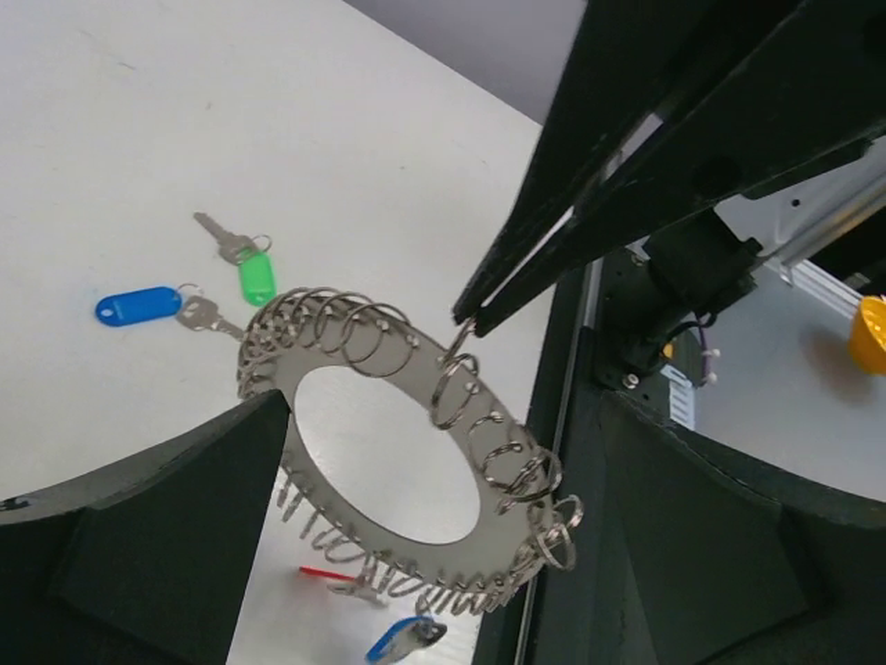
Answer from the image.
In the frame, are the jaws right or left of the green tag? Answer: right
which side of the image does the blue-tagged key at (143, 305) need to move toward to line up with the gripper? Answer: right
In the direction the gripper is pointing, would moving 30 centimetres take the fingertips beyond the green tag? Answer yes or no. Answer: Yes.
